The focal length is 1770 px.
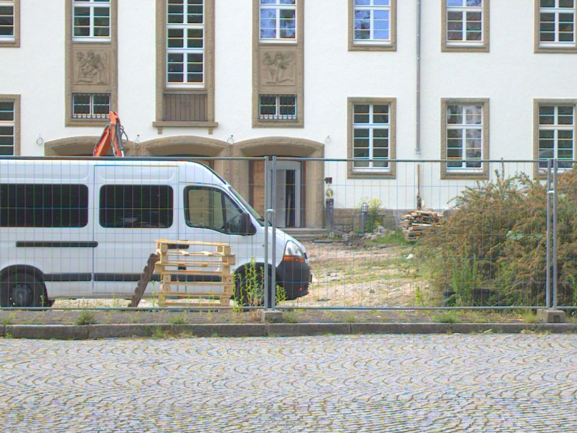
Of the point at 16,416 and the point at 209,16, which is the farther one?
the point at 209,16

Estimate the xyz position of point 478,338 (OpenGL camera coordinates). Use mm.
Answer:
(2079, -1328, -19278)

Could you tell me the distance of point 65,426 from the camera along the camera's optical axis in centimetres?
1166

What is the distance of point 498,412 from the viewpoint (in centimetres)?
1238

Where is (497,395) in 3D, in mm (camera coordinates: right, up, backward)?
(1584, -1344, -13330)

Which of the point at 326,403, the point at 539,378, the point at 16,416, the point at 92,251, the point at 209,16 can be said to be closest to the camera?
the point at 16,416

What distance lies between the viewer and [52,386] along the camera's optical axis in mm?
13712

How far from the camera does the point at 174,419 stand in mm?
12093

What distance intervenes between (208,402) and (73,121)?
42830 millimetres

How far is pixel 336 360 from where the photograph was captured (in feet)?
52.8

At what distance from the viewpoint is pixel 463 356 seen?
16.4 meters

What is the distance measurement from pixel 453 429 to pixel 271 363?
4.67m

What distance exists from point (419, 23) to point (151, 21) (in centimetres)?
840

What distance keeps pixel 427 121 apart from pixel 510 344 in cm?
3824

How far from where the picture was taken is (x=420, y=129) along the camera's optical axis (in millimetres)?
55706

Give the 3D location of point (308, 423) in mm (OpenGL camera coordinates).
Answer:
(132, -1390, -11913)

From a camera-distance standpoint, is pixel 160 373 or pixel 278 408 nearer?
pixel 278 408

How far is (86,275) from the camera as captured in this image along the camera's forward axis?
26945 millimetres

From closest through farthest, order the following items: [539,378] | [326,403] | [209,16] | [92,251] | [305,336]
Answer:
1. [326,403]
2. [539,378]
3. [305,336]
4. [92,251]
5. [209,16]

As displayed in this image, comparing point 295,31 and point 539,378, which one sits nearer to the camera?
point 539,378

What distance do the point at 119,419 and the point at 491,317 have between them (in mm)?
10009

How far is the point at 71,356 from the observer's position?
16298mm

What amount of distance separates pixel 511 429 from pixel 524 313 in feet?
35.4
